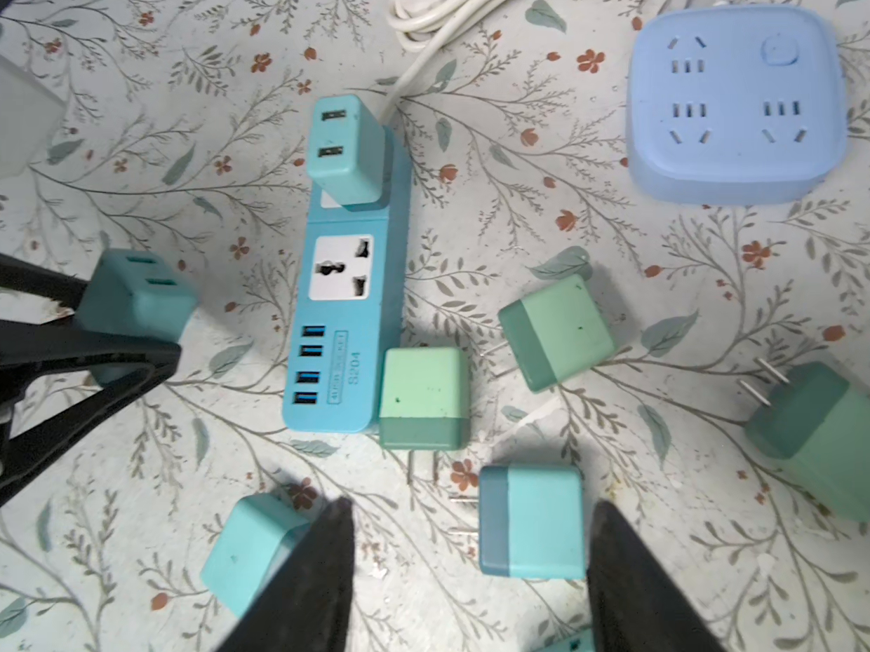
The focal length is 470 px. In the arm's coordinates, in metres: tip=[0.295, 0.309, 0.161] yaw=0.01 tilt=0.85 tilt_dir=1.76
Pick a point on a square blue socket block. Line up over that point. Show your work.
Square blue socket block: pixel (530, 538)
Going straight down, the gripper lands at: (522, 483)
Gap right in the picture ≈ 0.003 m
Gap up in the picture ≈ -0.020 m
Picture right, in the arm's axes = (cos(yaw), sin(yaw)) = (cos(0.01), sin(0.01)) = (1.000, 0.010)
Picture up, in the arm's axes = (-sin(yaw), cos(yaw)) = (-0.010, 1.000)
Move = gap right · picture right + gap up · picture up = 0.003 · (1.000, 0.010) + (-0.020) · (-0.010, 1.000) = (0.003, -0.020) m
Target = tip + move = (0.295, 0.309) + (0.003, -0.020) = (0.298, 0.289) m
Distance to move = √(0.003² + (-0.020)²) = 0.02022 m
Lined up to begin with (within 0.02 m)? 0.02022 ≥ 0.02, so no
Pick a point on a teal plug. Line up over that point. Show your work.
Teal plug: pixel (820, 430)
Going straight down, the gripper lands at: (522, 483)
Gap right in the picture ≈ 0.122 m
Gap up in the picture ≈ 0.019 m
Picture right, in the arm's axes = (cos(yaw), sin(yaw)) = (cos(0.01), sin(0.01)) = (1.000, 0.010)
Picture up, in the arm's axes = (-sin(yaw), cos(yaw)) = (-0.010, 1.000)
Move = gap right · picture right + gap up · picture up = 0.122 · (1.000, 0.010) + 0.019 · (-0.010, 1.000) = (0.122, 0.020) m
Target = tip + move = (0.295, 0.309) + (0.122, 0.020) = (0.417, 0.329) m
Distance to move = √(0.122² + 0.020²) = 0.124 m
Lined up to begin with (within 0.02 m)? 0.124 ≥ 0.02, so no
